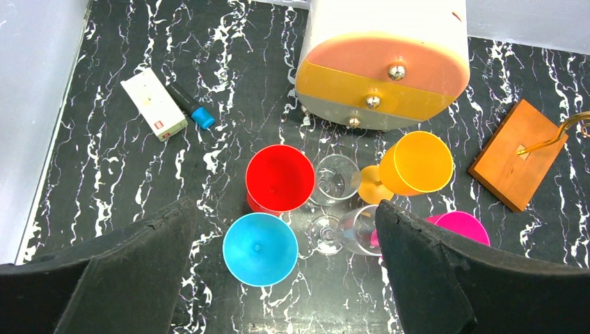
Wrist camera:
Before the grasp: does the white box located at x=161, y=111 fit within a 12 cm grip aperture?
1) No 2) Yes
=> 2
What would the white box located at x=161, y=111 measure tip to tip?
1) 22.4 cm 2) 82.9 cm 3) 43.1 cm 4) 11.7 cm
=> 4
Can you tell how far the red cup located at x=279, y=170 is from the camera?
1) 42.3 cm 2) 26.1 cm 3) 16.1 cm 4) 68.4 cm
=> 1
Give me the range from the camera to the white box located at x=161, y=111.
1) 33.6 cm 2) 15.6 cm 3) 22.9 cm 4) 49.4 cm
=> 4
